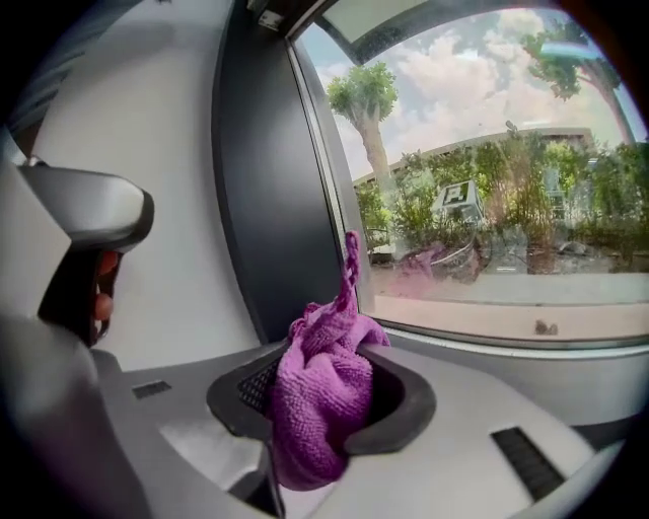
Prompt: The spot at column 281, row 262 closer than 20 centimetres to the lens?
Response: yes

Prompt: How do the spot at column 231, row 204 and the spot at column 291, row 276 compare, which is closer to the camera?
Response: spot at column 231, row 204

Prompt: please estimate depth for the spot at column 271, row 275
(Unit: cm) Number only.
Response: 13.7

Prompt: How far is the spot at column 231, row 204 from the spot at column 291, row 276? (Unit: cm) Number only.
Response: 8.6

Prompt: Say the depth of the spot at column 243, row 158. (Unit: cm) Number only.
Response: 11.5

